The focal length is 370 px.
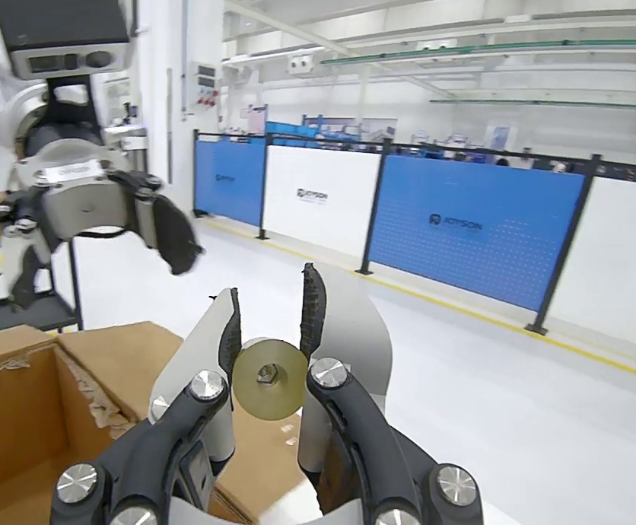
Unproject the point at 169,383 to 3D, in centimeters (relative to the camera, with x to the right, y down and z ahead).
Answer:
(-3.8, 3.1, 8.8)

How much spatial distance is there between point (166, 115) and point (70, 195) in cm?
448.9

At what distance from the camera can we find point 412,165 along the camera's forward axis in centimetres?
287.3

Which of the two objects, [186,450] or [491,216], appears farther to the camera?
[491,216]

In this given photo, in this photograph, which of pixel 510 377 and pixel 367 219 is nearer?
pixel 510 377

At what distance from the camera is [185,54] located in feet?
13.406

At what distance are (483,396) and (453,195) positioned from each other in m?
1.524

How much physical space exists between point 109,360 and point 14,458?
6.52 inches

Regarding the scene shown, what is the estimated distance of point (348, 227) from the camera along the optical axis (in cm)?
333.0

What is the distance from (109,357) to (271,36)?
613.1 cm

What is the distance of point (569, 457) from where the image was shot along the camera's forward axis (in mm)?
1385

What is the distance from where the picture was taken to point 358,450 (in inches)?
2.83

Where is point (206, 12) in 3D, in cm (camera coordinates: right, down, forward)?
(-127.6, -279.1, 409.0)

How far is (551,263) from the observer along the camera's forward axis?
96.61 inches

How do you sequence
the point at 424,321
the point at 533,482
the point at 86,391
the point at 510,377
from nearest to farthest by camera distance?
1. the point at 86,391
2. the point at 533,482
3. the point at 510,377
4. the point at 424,321

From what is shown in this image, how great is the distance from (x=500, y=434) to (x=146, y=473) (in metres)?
1.739

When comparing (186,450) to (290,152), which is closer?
(186,450)

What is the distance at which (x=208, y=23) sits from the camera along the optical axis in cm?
413.9

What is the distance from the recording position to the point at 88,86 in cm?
25.3

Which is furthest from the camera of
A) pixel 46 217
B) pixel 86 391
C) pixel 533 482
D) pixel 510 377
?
pixel 510 377

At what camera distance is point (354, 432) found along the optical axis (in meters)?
0.074

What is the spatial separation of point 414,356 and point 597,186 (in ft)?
4.963

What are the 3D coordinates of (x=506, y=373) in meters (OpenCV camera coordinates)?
(0.959, 0.585, 1.905)
